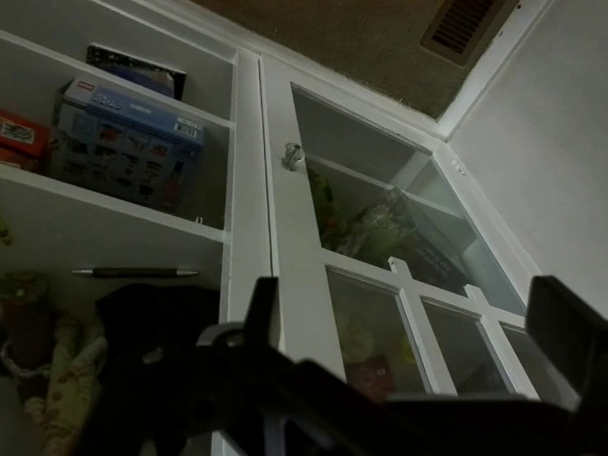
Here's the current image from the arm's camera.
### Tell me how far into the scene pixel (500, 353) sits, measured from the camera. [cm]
55.6 cm

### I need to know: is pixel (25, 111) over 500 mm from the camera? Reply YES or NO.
YES

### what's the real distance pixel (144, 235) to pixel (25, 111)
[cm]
35.3 cm

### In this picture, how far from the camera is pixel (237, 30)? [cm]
100.2 cm

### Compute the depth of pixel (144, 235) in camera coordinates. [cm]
49.5 cm

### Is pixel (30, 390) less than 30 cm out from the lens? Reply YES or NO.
NO

